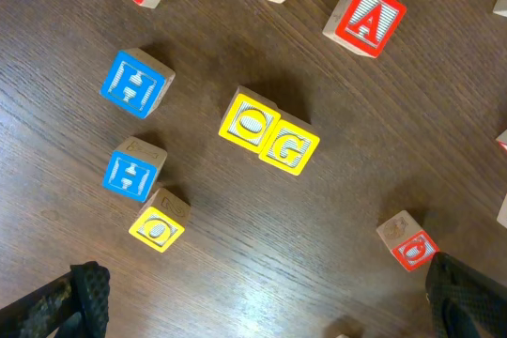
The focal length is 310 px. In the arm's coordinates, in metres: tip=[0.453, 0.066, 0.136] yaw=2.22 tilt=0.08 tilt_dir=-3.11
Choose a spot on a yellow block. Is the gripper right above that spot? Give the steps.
Yellow block: pixel (290, 145)
Going straight down, the gripper lands at: (249, 153)
Gap right in the image: about 0.026 m
Gap up in the image: about 0.005 m
Image right, in the arm's axes = (cos(yaw), sin(yaw)) = (cos(2.22), sin(2.22)) = (-0.605, 0.797)
Image up, in the arm's axes = (-sin(yaw), cos(yaw)) = (-0.797, -0.605)
Move = gap right * image right + gap up * image up = 0.026 * (-0.605, 0.797) + 0.005 * (-0.797, -0.605) = (-0.020, 0.018) m
Goal = tip + move = (0.453, 0.066) + (-0.020, 0.018) = (0.433, 0.084) m
Distance to move = sqrt((-0.020)^2 + 0.018^2) = 0.027 m
Lined up (within 0.02 m)? 0.027 >= 0.02, so no
